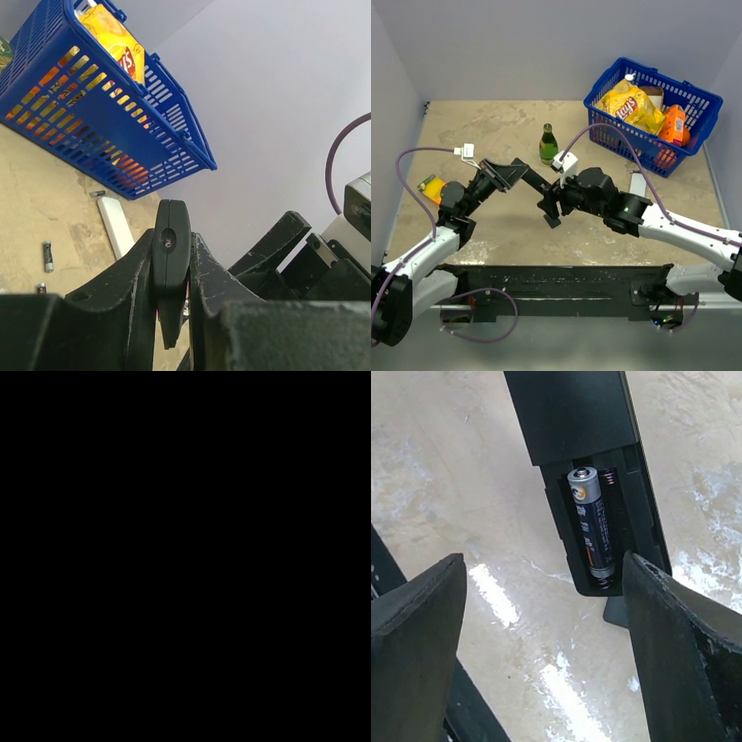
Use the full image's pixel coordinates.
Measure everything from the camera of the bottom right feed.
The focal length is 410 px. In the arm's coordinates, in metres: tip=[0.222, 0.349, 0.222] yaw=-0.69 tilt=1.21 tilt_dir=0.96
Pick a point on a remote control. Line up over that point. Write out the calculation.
Remote control: at (580, 383)
Spot straight below the gripper: (597, 612)
Error right in the picture ≈ 0.020 m (measured parallel to the ground, though from here the point appears left of the landing spot)
Error up in the picture ≈ 0.048 m
Picture right, in the arm's axes = (cos(yaw), sin(yaw)) = (cos(-0.69), sin(-0.69)) = (0.771, -0.637)
Picture up, in the arm's axes = (-sin(yaw), cos(yaw)) = (0.637, 0.771)
Move = error right · picture right + error up · picture up = 0.020 · (0.771, -0.637) + 0.048 · (0.637, 0.771) = (0.046, 0.024) m
Goal = tip + move = (0.222, 0.349) + (0.046, 0.024) = (0.268, 0.373) m
Length of the move = √(0.046² + 0.024²) = 0.052 m
Lined up before the move (within 0.02 m)? 0.052 ≥ 0.02, so no
